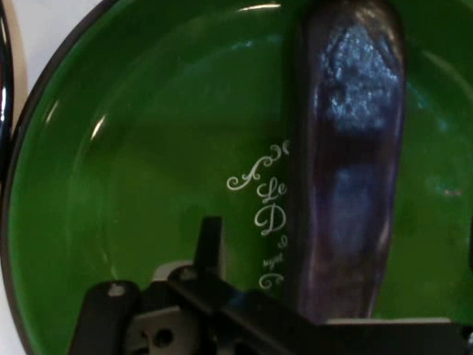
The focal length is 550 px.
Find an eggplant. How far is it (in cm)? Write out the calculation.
Location: (351, 155)
Endpoints: (296, 154), (399, 158)
Apparent span = sqrt((399 - 296)^2 + (158 - 154)^2) = 103 px
Actual span ≈ 3.9 cm
Distance = focal length * actual span / apparent span = 550 * 3.9 / 103 = 20.8 cm
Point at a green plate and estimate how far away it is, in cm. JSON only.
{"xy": [88, 145], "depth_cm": 23.2}
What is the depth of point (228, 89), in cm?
23.8
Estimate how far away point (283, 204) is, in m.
0.238
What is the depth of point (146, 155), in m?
0.237
